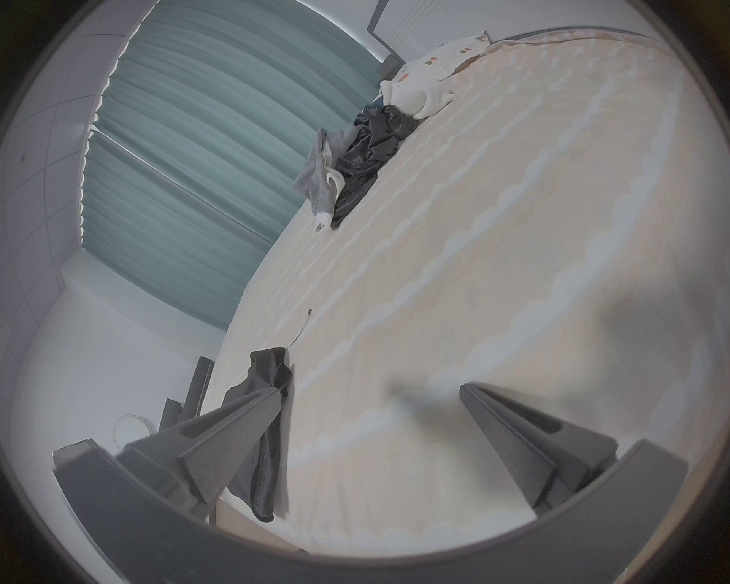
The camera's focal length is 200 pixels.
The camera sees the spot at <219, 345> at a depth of 86.8 inches.
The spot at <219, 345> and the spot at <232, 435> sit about 115.0 inches from each other.
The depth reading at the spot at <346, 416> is 5.3 inches.
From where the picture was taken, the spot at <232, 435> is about 2.1 inches away.
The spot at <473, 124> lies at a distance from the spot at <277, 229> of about 68.8 inches.
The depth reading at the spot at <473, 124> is 7.5 inches.
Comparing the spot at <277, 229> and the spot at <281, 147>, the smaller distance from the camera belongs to the spot at <281, 147>.
